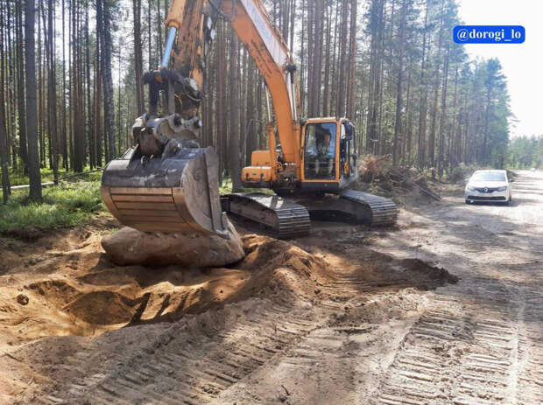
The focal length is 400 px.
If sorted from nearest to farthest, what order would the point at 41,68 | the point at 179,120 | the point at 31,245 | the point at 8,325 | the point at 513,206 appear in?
the point at 8,325, the point at 179,120, the point at 31,245, the point at 513,206, the point at 41,68

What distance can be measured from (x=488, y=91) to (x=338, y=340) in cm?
6481

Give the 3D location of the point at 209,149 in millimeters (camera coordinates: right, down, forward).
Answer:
(-771, -667, 5051)

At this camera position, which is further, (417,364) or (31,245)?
(31,245)

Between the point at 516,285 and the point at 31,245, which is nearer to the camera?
the point at 516,285

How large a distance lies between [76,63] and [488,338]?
26.3m

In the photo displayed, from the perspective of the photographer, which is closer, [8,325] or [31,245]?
[8,325]

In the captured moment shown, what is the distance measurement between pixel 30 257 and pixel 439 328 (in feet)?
23.0

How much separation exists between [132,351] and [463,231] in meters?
9.44

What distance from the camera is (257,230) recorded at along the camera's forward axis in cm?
1071

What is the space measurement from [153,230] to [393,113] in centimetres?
3350

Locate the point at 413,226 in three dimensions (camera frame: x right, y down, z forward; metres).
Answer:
(4.08, 0.70, 11.59)

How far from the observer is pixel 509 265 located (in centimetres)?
712

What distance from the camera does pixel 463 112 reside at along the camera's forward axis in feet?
182

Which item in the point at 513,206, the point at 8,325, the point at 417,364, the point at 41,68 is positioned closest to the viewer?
the point at 417,364

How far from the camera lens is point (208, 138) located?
77.9 ft

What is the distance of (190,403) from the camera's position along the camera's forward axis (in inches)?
113

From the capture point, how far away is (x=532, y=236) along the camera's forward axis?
9883mm

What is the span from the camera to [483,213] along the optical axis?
14227 mm

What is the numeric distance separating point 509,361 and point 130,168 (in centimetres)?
432

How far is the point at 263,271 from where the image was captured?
5.93 m

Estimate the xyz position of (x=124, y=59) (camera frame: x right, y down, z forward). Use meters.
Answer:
(-12.59, -12.25, 34.72)

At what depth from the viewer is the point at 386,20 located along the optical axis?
30.8m
